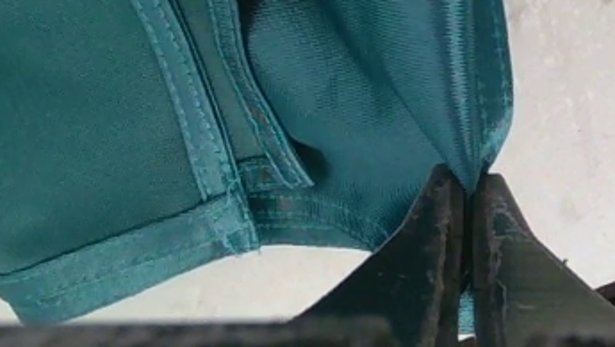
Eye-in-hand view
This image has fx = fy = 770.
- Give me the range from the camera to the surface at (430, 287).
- Around 3.5 inches.
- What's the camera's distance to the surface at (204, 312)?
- Around 9.5 inches.
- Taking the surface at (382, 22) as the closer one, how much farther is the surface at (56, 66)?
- Around 1.8 inches.
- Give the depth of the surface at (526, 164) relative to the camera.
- Around 8.5 inches.
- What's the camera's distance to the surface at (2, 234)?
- Around 8.2 inches.
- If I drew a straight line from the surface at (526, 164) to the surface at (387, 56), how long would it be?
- Around 3.3 inches.
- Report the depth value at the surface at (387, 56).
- Around 5.9 inches.
